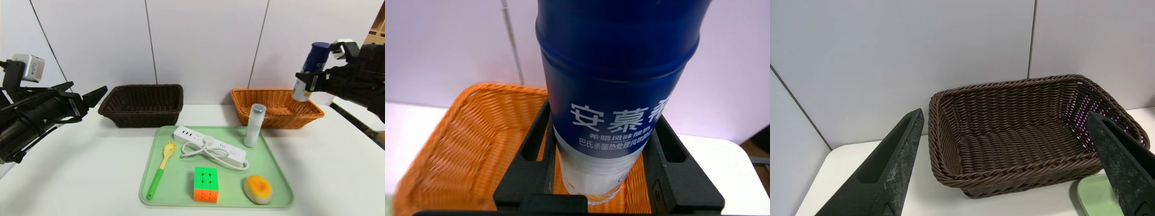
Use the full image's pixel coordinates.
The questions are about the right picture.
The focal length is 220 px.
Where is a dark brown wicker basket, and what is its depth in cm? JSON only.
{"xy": [1028, 136], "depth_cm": 43.0}
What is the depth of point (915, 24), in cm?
32.2
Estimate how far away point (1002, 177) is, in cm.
25.9
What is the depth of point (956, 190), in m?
0.355
